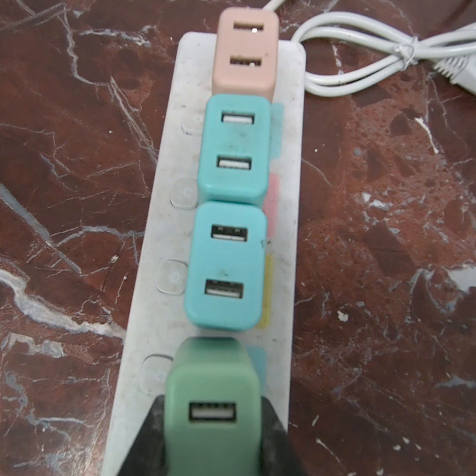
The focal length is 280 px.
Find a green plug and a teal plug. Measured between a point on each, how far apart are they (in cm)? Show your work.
Green plug: pixel (211, 426), depth ≈ 7.3 cm
Teal plug: pixel (233, 159), depth ≈ 10.4 cm
Gap in the image plane ≈ 7.4 cm
Depth gap = 10.4 − 7.3 = 3.1 cm
Distance = √(gap in the image plane² + depth gap²) = √(7.4² + 3.1²) = 8.0 cm
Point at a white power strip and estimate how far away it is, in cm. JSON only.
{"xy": [158, 328], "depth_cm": 13.3}
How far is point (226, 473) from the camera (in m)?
0.072
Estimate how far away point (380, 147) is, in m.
0.189
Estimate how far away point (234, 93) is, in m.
0.114
